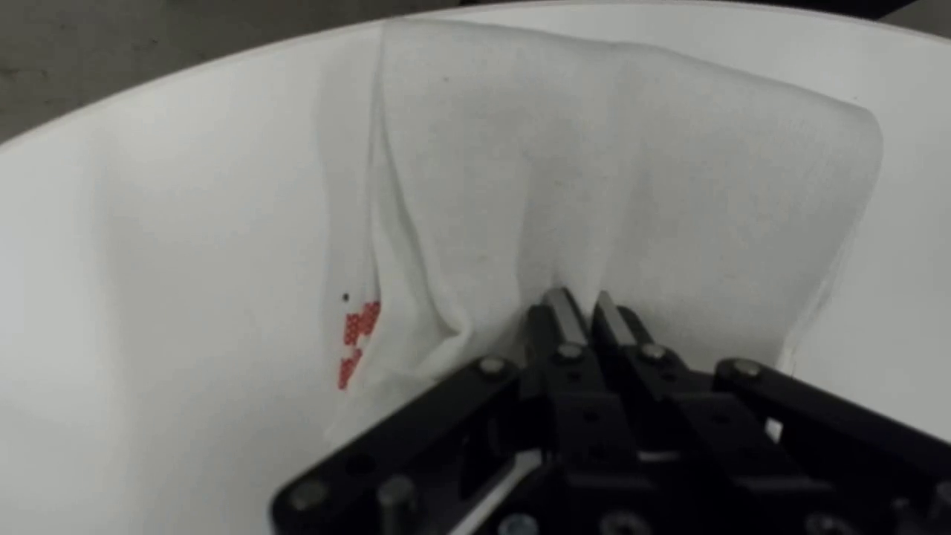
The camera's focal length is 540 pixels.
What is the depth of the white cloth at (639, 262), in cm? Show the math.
Actual span ≈ 13.6 cm
Opposite edges: (371, 227), (827, 288)
Apparent span = √((827 − 371)² + (288 − 227)²) = 460 px
Depth = focal length × actual span ÷ apparent span = 540 × 13.6 ÷ 460 = 16.0 cm
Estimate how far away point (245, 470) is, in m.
0.178
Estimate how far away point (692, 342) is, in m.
0.162
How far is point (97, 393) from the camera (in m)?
0.173
